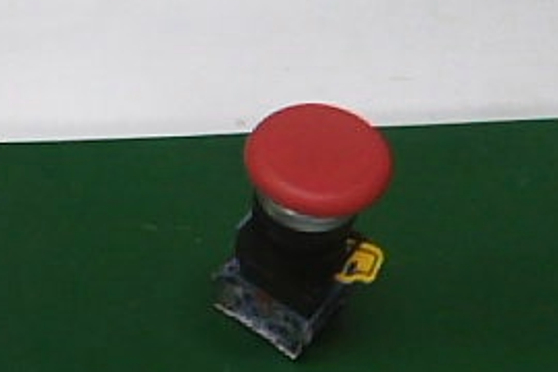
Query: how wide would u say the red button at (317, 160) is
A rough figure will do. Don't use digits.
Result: Four centimetres
